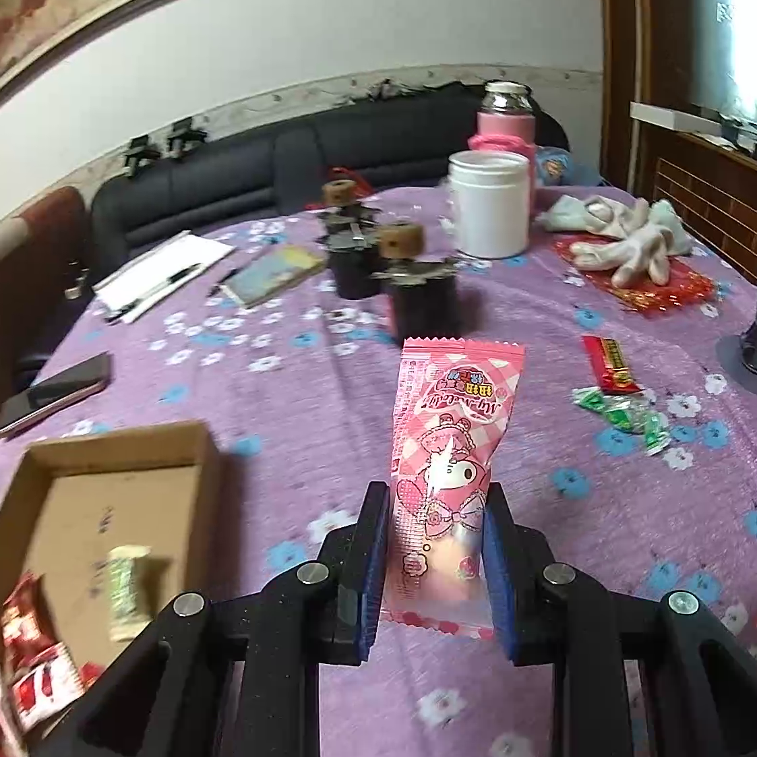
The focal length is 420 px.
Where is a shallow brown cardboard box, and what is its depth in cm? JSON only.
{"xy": [115, 453], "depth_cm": 23.2}
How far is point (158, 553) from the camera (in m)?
0.20
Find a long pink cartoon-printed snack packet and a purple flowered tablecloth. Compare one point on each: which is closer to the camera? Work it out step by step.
Long pink cartoon-printed snack packet: at (448, 453), depth ≈ 11.1 cm
Purple flowered tablecloth: at (316, 393), depth ≈ 29.4 cm
Depths: 11.1 < 29.4
Closer to the camera: long pink cartoon-printed snack packet
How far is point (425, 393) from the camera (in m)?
0.13
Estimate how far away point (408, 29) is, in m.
1.14
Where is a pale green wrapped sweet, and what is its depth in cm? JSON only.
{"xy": [123, 584], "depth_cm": 16.2}
